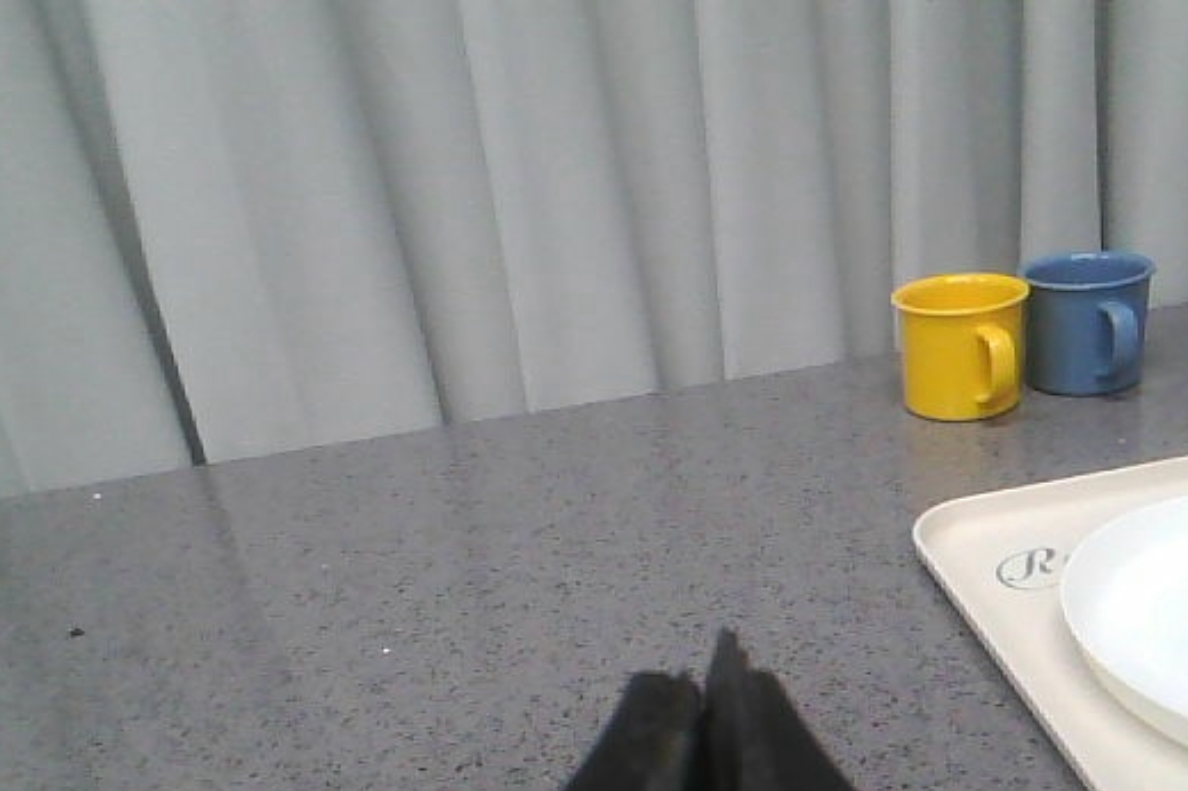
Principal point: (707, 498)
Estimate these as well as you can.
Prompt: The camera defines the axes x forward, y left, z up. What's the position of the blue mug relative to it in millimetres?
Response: (626, -212, 112)

